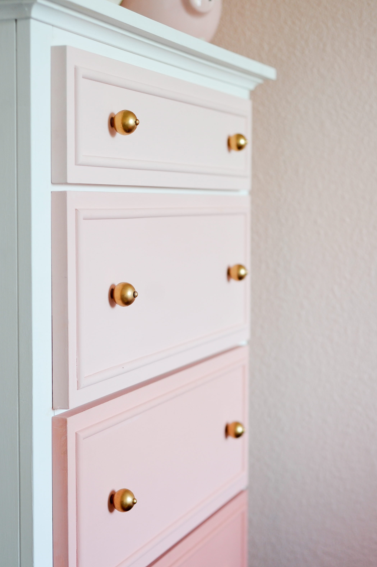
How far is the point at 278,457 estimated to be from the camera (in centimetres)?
138

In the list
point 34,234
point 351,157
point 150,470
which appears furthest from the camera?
point 351,157

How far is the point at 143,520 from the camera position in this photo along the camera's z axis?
873mm

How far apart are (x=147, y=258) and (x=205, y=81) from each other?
1.07 feet

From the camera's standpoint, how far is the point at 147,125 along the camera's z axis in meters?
0.85

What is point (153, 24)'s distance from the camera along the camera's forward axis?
0.81m

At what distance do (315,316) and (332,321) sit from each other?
0.04m

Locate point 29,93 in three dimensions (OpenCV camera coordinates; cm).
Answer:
(-17, -20, 68)

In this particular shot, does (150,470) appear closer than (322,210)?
Yes

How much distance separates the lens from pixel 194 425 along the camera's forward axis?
100 centimetres

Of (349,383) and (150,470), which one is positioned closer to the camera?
(150,470)

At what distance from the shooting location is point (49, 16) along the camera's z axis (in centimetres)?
70

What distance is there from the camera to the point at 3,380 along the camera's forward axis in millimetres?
714

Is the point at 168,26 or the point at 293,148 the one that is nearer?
the point at 168,26

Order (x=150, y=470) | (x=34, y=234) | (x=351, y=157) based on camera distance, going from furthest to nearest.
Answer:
(x=351, y=157) > (x=150, y=470) > (x=34, y=234)

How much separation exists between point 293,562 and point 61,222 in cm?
102

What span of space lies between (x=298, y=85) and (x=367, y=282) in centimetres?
42

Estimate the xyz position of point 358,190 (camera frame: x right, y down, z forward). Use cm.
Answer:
(34, -19, 128)

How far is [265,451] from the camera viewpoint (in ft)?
4.59

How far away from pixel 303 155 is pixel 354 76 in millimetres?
177

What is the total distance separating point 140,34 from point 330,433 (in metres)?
0.89

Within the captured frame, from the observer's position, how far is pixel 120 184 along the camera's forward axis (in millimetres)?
800

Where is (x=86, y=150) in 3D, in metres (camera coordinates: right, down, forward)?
(-0.12, -0.15, 0.74)
